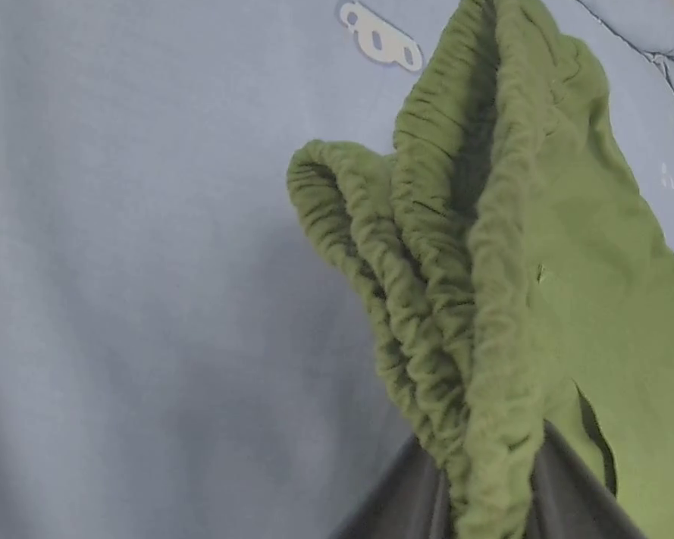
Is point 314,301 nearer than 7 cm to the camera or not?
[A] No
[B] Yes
[A] No
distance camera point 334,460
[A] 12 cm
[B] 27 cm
[A] 12 cm
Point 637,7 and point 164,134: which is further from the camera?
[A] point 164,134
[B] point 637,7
[B] point 637,7
